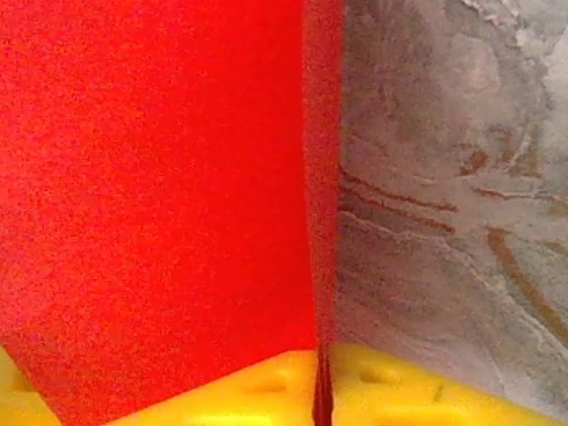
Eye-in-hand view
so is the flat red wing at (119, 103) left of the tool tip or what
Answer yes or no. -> yes
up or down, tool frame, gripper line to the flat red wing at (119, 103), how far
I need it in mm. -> up: 40 millimeters
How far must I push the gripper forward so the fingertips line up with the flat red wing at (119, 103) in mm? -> 8 millimeters
